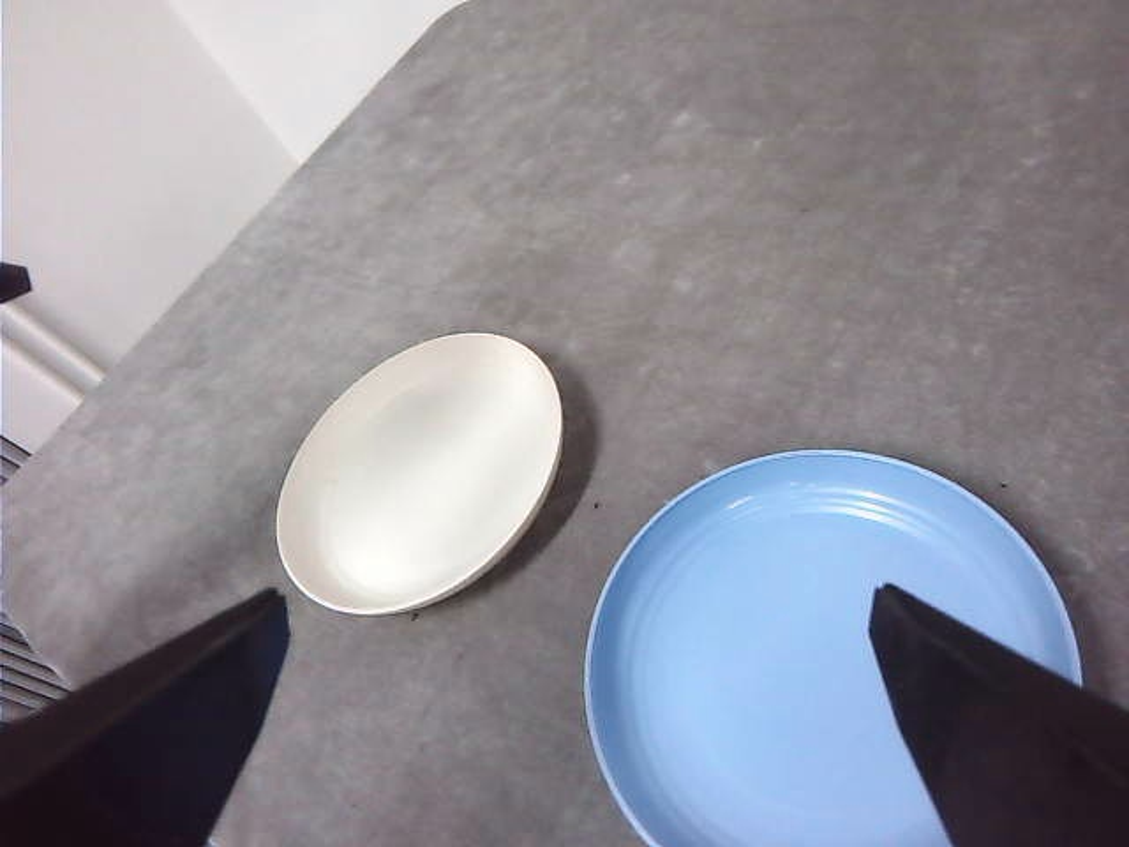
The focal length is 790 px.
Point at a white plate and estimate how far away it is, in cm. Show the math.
Location: (426, 468)
Opposite edges: (303, 594), (539, 358)
Span in pixels = sqrt((539 - 303)^2 + (594 - 358)^2) = 334 px
True span ≈ 19.8 cm
Depth = focal length * true span / span in pixels = 790 * 19.8 / 334 = 46.8 cm
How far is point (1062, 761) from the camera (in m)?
0.08
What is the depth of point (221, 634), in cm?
10.5
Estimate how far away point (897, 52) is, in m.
0.57
